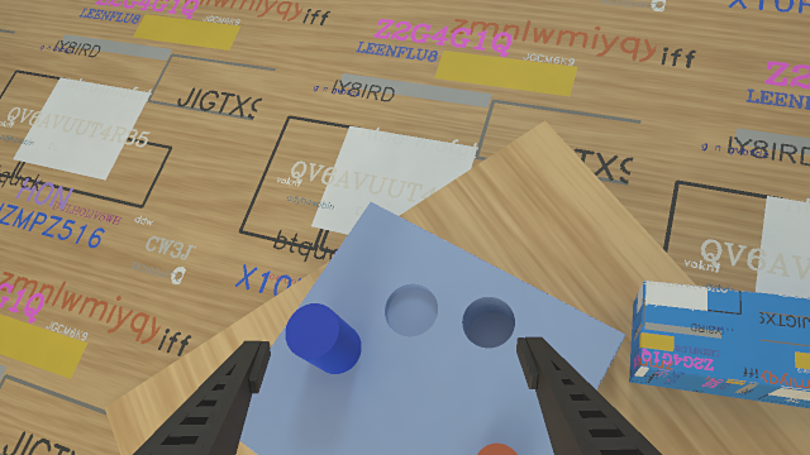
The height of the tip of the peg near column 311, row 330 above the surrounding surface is 4.2 centimeters.
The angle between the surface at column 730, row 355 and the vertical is 90°.
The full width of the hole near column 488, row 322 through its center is 2.8 centimeters.
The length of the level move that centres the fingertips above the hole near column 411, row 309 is 6.5 centimeters.
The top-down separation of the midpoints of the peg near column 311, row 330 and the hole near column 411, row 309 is 4.7 centimeters.
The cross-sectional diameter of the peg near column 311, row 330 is 2.8 centimeters.
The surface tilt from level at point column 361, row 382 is 0°.
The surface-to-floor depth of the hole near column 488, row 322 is 3.0 centimeters.
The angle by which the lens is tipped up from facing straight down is 26°.
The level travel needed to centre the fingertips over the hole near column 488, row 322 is 5.2 centimeters.
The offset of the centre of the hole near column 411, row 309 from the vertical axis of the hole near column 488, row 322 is 4.4 centimeters.
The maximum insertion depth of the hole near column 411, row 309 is 0.7 centimeters.
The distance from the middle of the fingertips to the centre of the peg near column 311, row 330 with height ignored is 8.0 centimeters.
